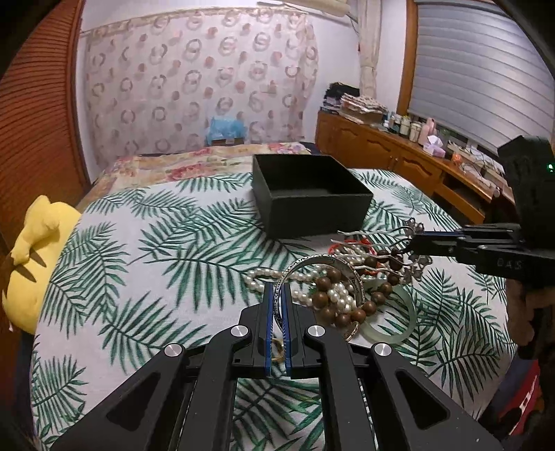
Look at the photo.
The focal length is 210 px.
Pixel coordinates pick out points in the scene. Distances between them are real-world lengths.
(1) How far are point (147,324) and point (384,142) from each other?
Solution: It comes to 1.69 metres.
(2) Looking at this photo, what's the depth of point (358,335)?
Solution: Estimated at 0.16 metres.
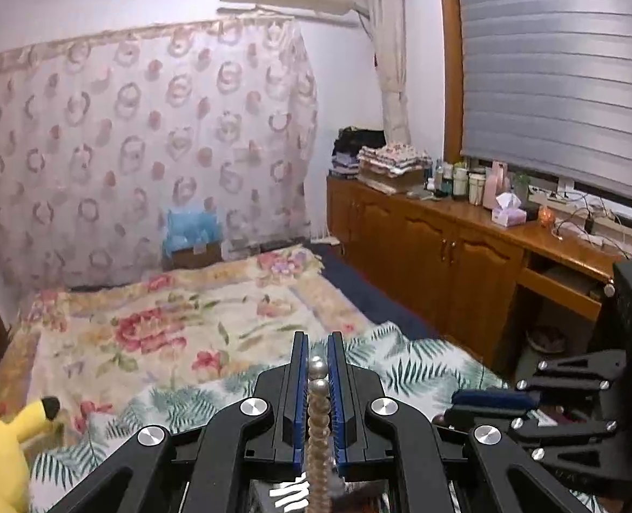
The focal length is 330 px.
(3) How far are point (118,209) and point (269,131) from each other?
Solution: It comes to 1.08 metres.
(4) Looking at this photo, what's the depth of point (391,380)?
Solution: Estimated at 0.46 metres.
